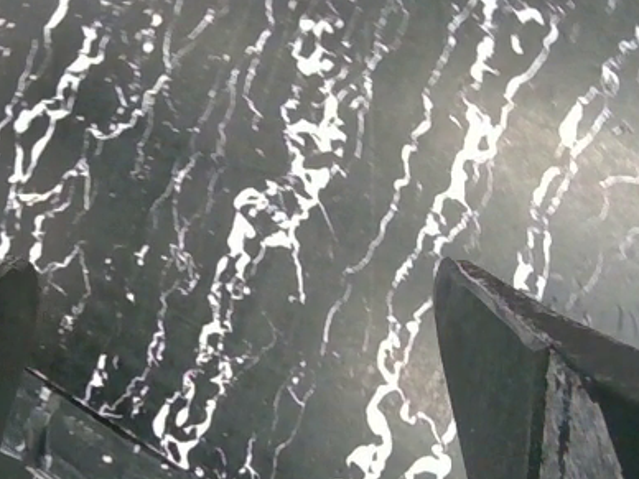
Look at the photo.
the spot at pixel (620, 20) depth estimate - 17.9 in
farther target (the spot at pixel (595, 382), the spot at pixel (297, 315)) - The spot at pixel (297, 315)
depth gap the spot at pixel (145, 290) vs the spot at pixel (496, 257) - 2.9 in
